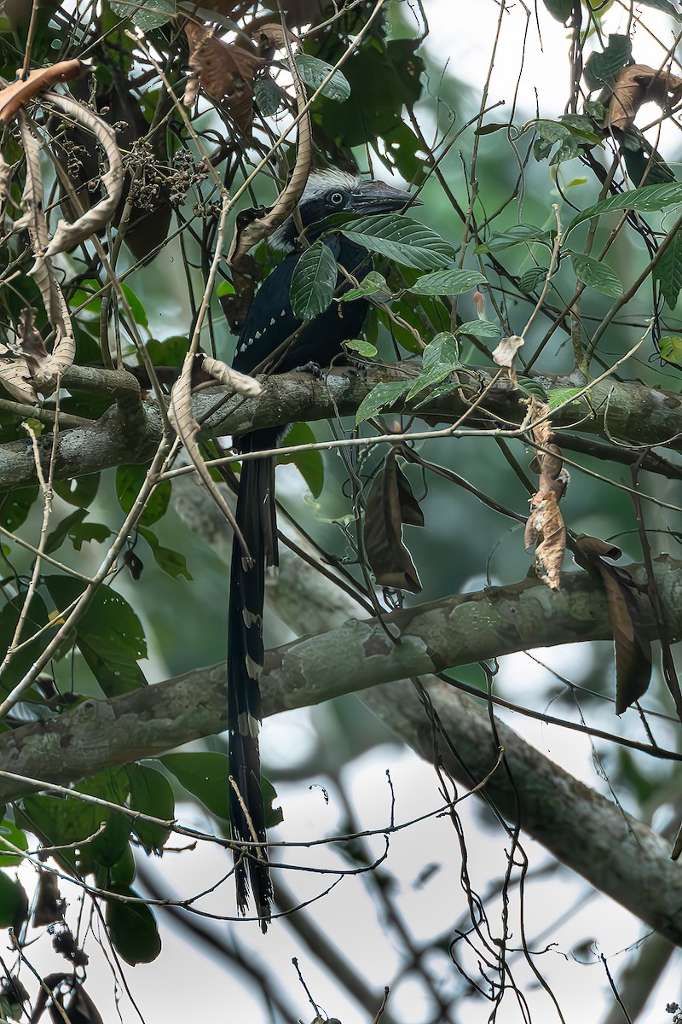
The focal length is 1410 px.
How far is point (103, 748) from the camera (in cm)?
121.1
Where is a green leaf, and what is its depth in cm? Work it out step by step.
Location: (106, 635)
Edges: (70, 577), (138, 688)
Apparent span = sqrt((138 - 70)**2 + (688 - 577)**2) = 130 px
Physical span ~ 12.1 cm
Depth = focal length * physical span / apparent span = 1410 * 12.1 / 130 = 131.2 cm
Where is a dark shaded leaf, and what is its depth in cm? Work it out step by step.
Location: (390, 526)
Edges: (389, 451), (395, 589)
Apparent span = sqrt((395 - 389)**2 + (589 - 451)**2) = 138 px
Physical span ~ 12.3 cm
Depth = focal length * physical span / apparent span = 1410 * 12.3 / 138 = 125.7 cm
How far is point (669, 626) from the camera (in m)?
1.23
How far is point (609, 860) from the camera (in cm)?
141.4
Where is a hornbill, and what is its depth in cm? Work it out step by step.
Location: (257, 482)
Edges: (242, 912), (329, 170)
Apparent span = sqrt((329 - 242)**2 + (912 - 170)**2) = 747 px
Physical span ~ 72.6 cm
Depth = focal length * physical span / apparent span = 1410 * 72.6 / 747 = 137.0 cm
